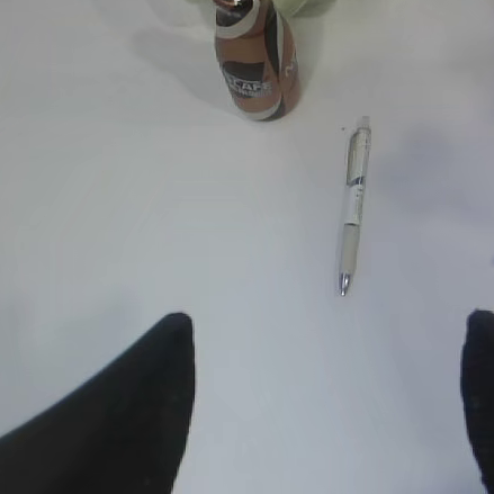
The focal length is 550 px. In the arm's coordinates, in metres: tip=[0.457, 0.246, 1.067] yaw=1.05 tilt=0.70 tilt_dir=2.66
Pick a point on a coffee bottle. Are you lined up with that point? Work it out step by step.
Coffee bottle: pixel (253, 37)
Where the gripper would land if lowered straight down: (333, 384)
Offset right in the picture ≈ -0.052 m
Offset up in the picture ≈ 0.213 m
Picture right, in the arm's axes = (cos(yaw), sin(yaw)) = (cos(1.05), sin(1.05)) = (0.498, 0.867)
Picture up, in the arm's axes = (-sin(yaw), cos(yaw)) = (-0.867, 0.498)
Move = offset right * picture right + offset up * picture up = -0.052 * (0.498, 0.867) + 0.213 * (-0.867, 0.498) = (-0.211, 0.061) m
New position = tip + move = (0.457, 0.246) + (-0.211, 0.061) = (0.246, 0.307) m
Length of the move = sqrt((-0.211)^2 + 0.061^2) = 0.220 m
Lined up (within 0.02 m)? 0.220 >= 0.02, so no
